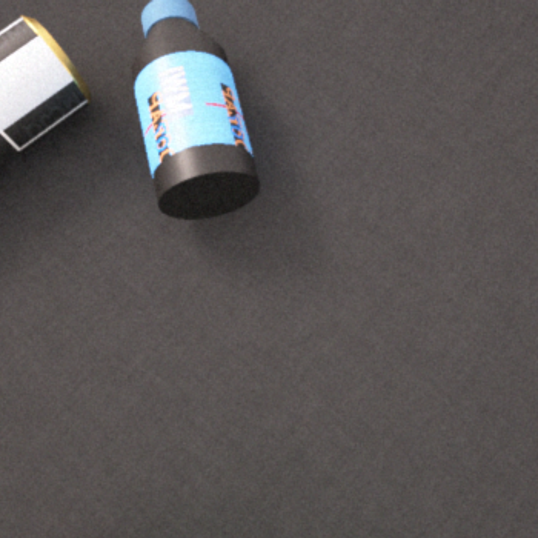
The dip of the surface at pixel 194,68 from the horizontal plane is 18 deg.
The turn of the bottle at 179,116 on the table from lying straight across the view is 76 deg.
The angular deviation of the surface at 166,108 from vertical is 68 deg.
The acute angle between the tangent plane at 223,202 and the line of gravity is 0 deg.
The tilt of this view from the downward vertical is 16 deg.
